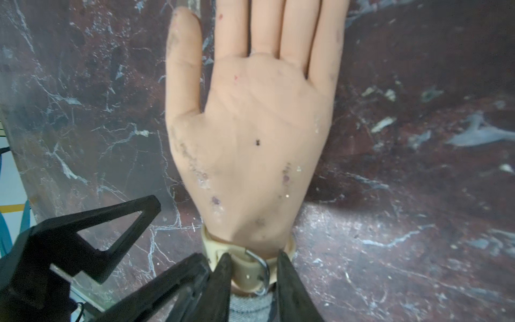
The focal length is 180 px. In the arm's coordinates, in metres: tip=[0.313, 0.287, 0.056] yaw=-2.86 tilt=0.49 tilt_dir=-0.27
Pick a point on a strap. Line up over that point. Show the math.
Strap: pixel (247, 269)
Where the gripper would land: (254, 261)
Gap right in the image ≈ -0.002 m
Gap up in the image ≈ -0.002 m
Image right, in the arm's axes = (cos(yaw), sin(yaw)) = (cos(-2.86), sin(-2.86)) = (-0.961, -0.278)
Image up, in the arm's axes = (-sin(yaw), cos(yaw)) = (0.278, -0.961)
Move = gap right × image right + gap up × image up = -0.002 × (-0.961, -0.278) + (-0.002) × (0.278, -0.961) = (0.001, 0.002) m
Goal = tip + move = (0.313, 0.287) + (0.001, 0.002) = (0.314, 0.289) m
Distance to move = √(0.001² + 0.002²) = 0.002 m
Lined up before moving (within 0.02 m)? 0.002 < 0.02, so yes
